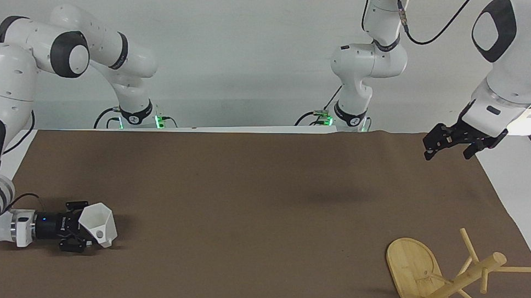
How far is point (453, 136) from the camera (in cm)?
68.4
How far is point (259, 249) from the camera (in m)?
0.971
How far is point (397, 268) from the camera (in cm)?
92.4
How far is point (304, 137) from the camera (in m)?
1.243
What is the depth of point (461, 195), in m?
1.099
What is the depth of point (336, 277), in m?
0.924
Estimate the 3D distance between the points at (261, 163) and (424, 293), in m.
0.617
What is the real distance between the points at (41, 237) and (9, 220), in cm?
8.5
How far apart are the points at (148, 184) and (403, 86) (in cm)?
151.5
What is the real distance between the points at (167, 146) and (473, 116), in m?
0.911
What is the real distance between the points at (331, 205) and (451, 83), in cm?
132.8
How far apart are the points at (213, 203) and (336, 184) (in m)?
0.410
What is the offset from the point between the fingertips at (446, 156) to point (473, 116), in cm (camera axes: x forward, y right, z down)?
-19.0, -6.9, -4.5
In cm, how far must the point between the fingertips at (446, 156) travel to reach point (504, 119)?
20.7
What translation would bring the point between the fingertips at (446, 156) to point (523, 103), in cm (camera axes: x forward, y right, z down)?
-20.9, 0.0, -6.2
